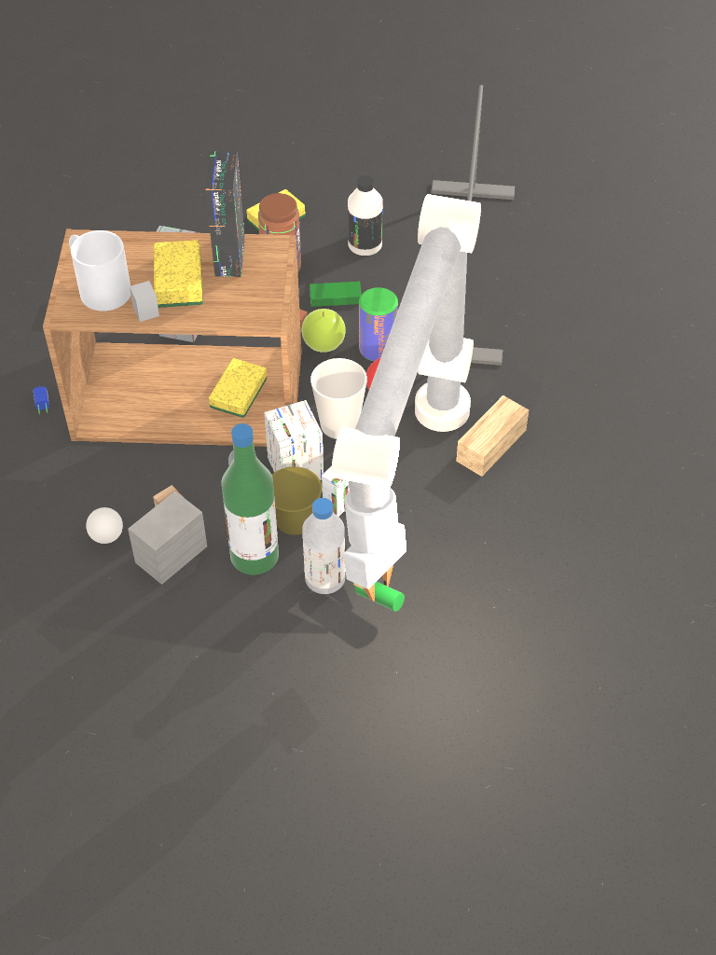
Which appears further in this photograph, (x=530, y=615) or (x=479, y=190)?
(x=479, y=190)

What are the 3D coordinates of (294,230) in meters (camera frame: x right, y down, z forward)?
(-0.114, -0.439, 2.547)

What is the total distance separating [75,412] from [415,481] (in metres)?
0.57

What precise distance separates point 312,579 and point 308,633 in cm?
8.3

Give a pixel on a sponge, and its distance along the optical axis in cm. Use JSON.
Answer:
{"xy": [238, 388], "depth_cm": 241.4}

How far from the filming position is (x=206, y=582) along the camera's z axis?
2.22 m

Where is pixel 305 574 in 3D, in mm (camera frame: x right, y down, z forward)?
(-81, 148, 2198)

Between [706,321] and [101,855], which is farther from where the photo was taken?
[706,321]

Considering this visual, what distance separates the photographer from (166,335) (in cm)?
253.3

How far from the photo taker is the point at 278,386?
2453 millimetres

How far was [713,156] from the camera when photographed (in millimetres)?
2841

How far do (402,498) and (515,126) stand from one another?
978mm

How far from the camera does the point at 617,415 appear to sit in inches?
95.42

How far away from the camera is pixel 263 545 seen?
2.17 meters

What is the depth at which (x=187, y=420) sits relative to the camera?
2.41 m

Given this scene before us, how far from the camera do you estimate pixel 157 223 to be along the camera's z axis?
2.72 m

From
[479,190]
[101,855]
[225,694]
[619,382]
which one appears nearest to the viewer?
[101,855]

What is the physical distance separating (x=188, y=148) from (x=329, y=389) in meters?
0.75
